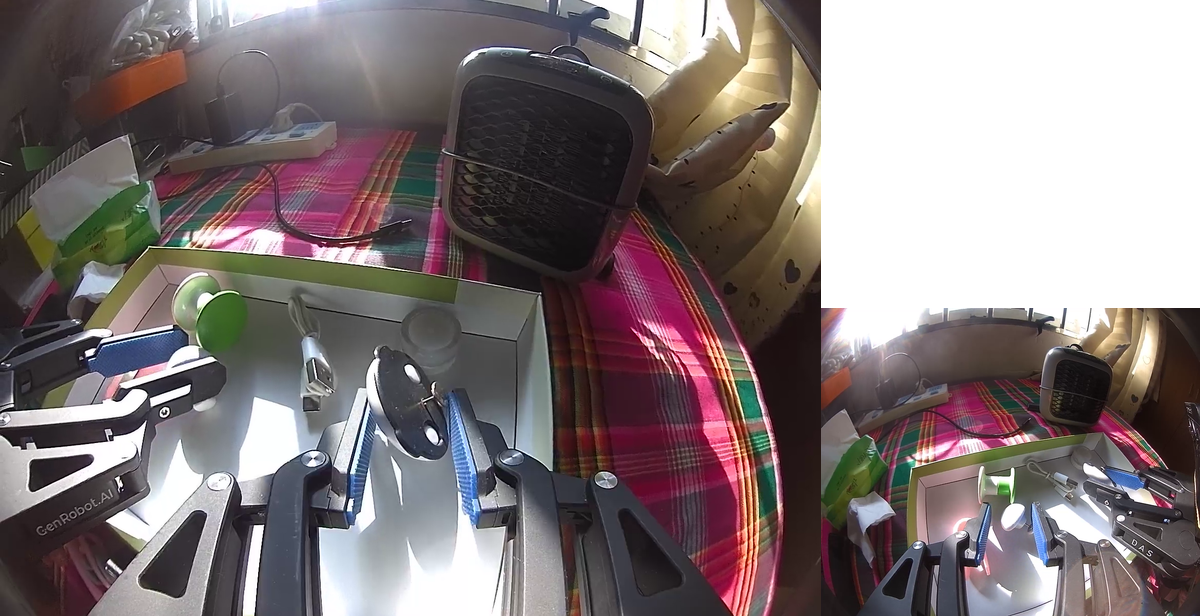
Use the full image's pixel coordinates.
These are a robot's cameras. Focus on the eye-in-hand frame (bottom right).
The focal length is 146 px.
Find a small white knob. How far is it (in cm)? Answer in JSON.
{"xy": [1012, 517], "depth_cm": 10.8}
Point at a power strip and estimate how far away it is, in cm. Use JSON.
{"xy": [915, 399], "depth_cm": 24.6}
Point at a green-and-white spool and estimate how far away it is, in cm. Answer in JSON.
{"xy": [997, 485], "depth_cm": 12.3}
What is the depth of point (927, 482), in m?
0.137
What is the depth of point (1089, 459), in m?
0.160
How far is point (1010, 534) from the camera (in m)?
0.120
